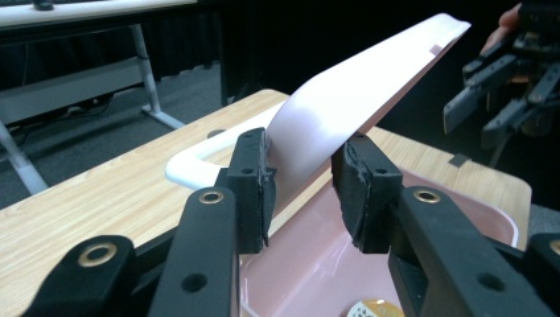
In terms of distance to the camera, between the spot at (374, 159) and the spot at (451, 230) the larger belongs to the spot at (374, 159).
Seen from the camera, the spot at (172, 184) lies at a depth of 459 millimeters.
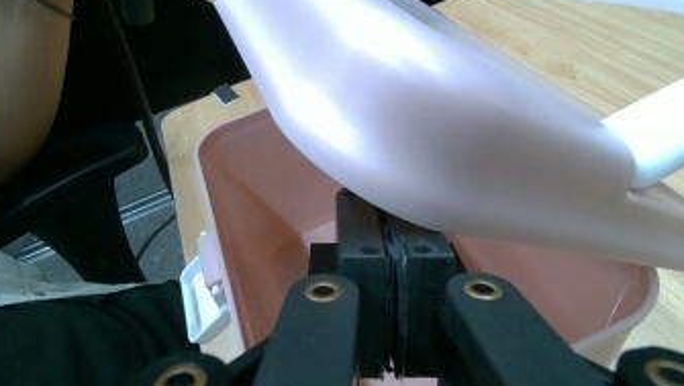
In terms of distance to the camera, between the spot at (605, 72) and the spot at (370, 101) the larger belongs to the spot at (605, 72).
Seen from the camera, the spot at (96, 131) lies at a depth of 488 millimeters.
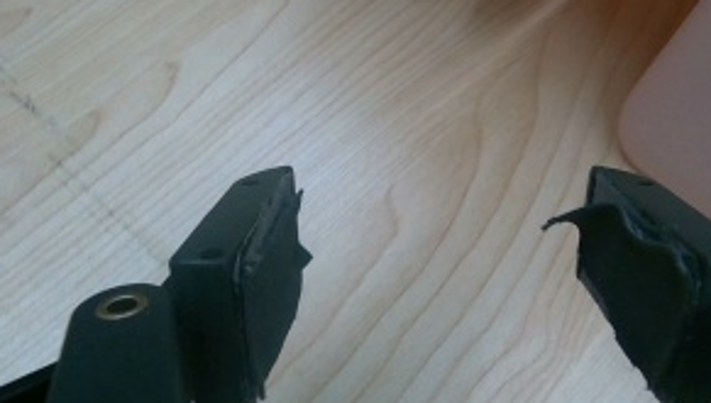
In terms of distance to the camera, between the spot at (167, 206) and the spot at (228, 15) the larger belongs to the spot at (228, 15).
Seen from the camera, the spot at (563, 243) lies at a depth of 183 millimeters.
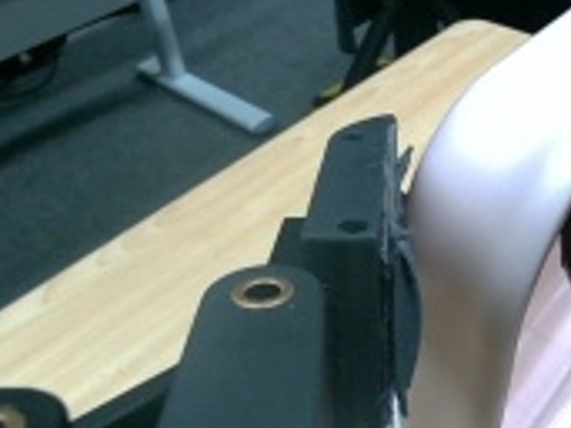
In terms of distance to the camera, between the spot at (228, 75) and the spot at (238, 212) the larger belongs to the spot at (228, 75).
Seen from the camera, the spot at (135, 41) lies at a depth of 2212 millimeters.
